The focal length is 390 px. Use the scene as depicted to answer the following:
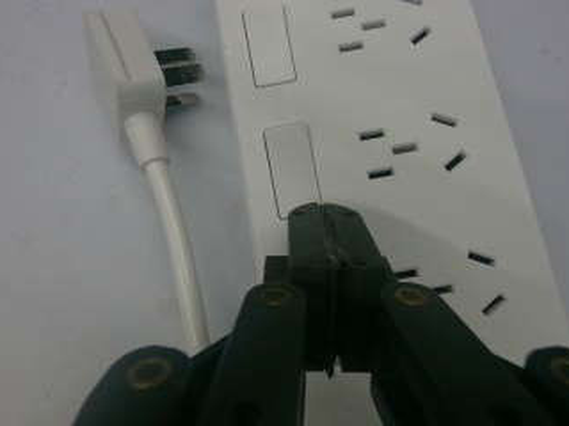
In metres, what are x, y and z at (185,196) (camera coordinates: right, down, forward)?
(-0.037, -0.006, 0.147)

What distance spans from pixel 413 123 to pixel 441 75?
0.063 ft

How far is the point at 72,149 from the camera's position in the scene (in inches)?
6.00

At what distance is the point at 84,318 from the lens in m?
0.140

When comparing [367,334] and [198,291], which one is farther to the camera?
[198,291]

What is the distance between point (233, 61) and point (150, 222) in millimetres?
66

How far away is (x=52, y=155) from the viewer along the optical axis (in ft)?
0.500

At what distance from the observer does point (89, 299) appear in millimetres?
142

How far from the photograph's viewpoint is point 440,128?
0.395 feet

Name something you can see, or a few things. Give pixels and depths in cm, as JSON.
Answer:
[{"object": "white power strip", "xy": [392, 134], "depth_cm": 12.1}]

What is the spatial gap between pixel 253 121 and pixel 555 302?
0.343 ft

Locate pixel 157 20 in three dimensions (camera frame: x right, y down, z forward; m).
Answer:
(-0.053, -0.081, 0.161)

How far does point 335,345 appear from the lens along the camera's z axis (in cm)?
7.1

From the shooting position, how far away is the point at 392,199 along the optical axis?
0.117m

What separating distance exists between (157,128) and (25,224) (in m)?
0.069

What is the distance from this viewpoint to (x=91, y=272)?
0.470ft

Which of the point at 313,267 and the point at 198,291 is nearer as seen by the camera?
the point at 313,267

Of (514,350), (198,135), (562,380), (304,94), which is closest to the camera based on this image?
(562,380)
